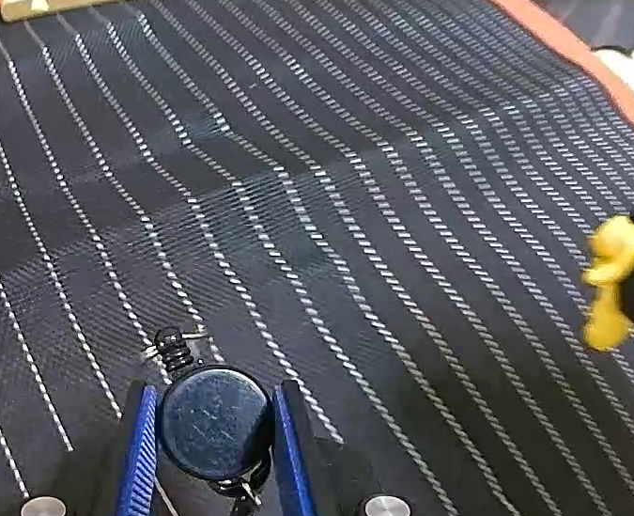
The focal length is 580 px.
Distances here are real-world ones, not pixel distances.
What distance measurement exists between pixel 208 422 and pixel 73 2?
292 millimetres

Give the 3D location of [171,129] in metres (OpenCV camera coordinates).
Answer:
(-0.066, -0.060, 0.257)

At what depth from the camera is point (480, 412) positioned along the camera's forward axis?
0.209 meters

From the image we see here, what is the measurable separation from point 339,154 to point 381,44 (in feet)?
0.373

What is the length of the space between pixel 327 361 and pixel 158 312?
0.063m

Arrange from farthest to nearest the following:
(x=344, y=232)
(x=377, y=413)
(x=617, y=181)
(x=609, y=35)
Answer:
(x=609, y=35) → (x=617, y=181) → (x=344, y=232) → (x=377, y=413)

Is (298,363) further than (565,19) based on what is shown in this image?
No

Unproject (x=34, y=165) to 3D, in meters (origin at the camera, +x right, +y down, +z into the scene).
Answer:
(-0.122, -0.041, 0.229)

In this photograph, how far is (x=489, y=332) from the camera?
231 millimetres

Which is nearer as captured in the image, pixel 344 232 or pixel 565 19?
pixel 344 232

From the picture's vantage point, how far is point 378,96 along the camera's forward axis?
11.99 inches

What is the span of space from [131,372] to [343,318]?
0.265 feet

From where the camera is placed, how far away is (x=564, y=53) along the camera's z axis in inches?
15.58

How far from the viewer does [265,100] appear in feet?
0.929

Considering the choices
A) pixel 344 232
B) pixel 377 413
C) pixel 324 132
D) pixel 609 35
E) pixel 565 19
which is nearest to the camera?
pixel 377 413

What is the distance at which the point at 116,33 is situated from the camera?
11.55 inches

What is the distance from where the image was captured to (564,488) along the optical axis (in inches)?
7.78

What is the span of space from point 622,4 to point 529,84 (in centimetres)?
129.8

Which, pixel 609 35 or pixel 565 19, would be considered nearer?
pixel 565 19

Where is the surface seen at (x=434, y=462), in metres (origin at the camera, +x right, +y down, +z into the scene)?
(0.043, 0.071, 0.193)

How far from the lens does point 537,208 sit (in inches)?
11.12

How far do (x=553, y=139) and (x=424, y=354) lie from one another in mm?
180

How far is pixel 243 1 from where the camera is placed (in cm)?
33.8
